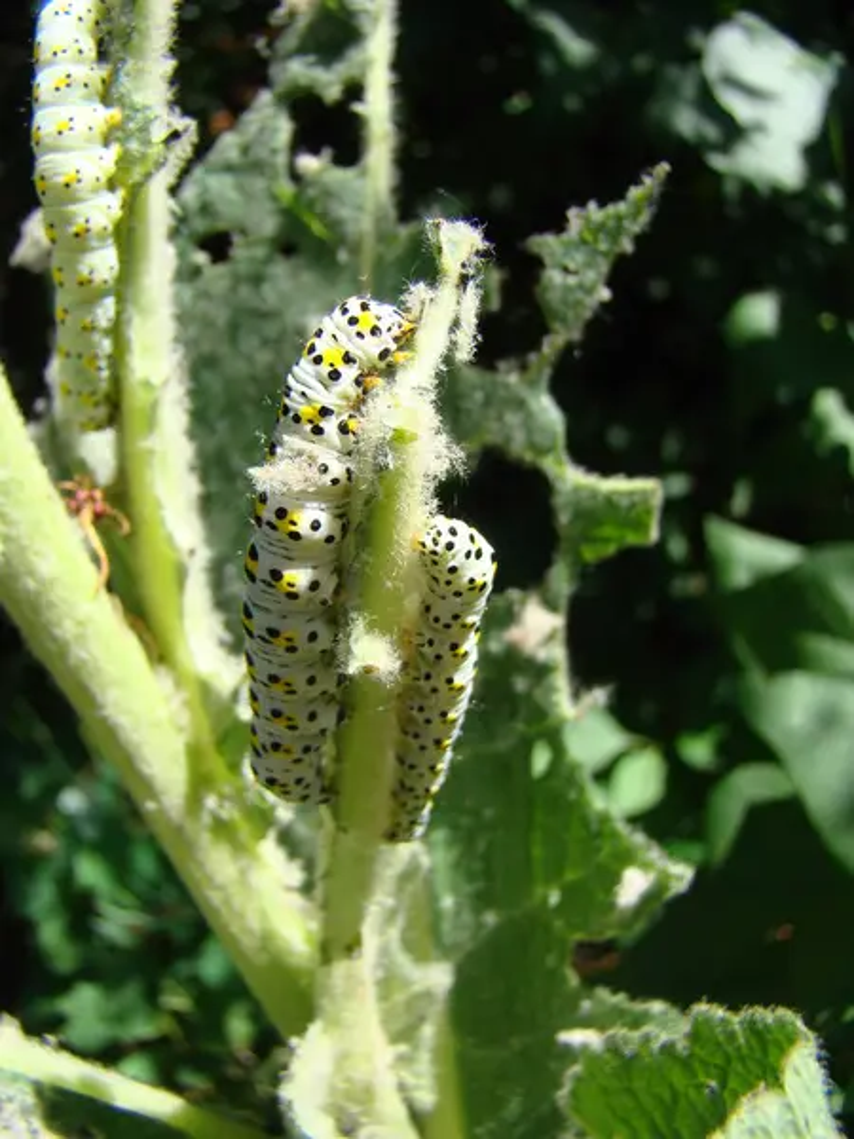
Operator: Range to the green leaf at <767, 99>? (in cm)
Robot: Its depth is about 41.0 cm.
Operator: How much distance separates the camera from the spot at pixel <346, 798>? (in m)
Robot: Roughly 0.304 m.
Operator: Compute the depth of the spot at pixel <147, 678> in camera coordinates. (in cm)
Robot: Looks like 33.0 cm.
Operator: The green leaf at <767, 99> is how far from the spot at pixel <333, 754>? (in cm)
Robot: Best guess: 17.5 cm.
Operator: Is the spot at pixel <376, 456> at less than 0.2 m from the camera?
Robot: no
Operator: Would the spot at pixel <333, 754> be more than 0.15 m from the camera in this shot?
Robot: yes
